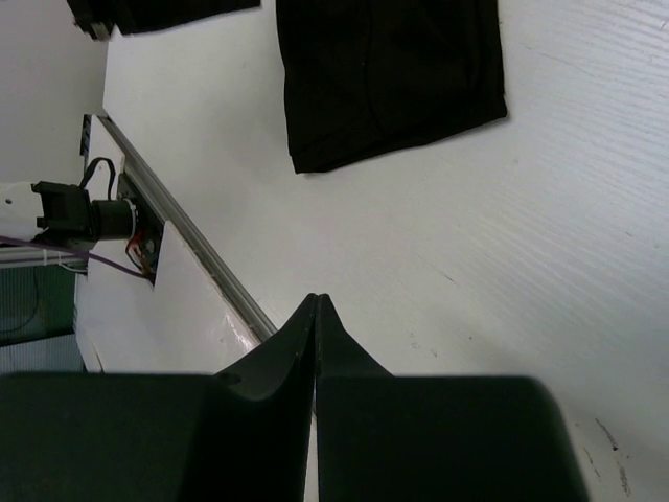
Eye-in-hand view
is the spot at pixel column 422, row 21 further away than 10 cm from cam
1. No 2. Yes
2
